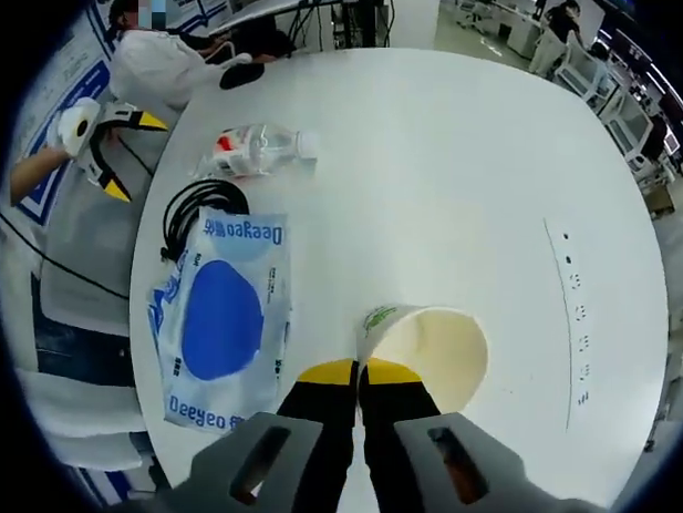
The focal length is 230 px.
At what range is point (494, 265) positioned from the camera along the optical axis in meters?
0.202

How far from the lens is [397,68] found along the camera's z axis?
31.9 cm

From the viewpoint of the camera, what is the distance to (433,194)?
0.231 metres

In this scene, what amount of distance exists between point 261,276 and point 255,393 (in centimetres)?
10.6

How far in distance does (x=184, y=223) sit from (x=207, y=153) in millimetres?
125

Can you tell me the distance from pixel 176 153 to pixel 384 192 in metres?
0.355

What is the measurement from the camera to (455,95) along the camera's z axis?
11.23 inches

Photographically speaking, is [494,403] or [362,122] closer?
[494,403]

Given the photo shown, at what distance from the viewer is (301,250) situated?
224mm

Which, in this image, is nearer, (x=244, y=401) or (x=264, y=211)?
(x=244, y=401)

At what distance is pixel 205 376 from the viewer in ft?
0.525

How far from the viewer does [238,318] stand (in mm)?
184

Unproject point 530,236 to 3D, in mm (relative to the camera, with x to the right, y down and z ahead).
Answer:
(219, -23, 205)

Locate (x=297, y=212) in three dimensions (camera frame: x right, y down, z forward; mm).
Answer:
(-46, -46, 237)

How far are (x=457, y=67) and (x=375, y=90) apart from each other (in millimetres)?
233

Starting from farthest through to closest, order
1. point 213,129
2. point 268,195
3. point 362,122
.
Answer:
point 213,129 > point 362,122 > point 268,195

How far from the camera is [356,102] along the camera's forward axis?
11.33 inches
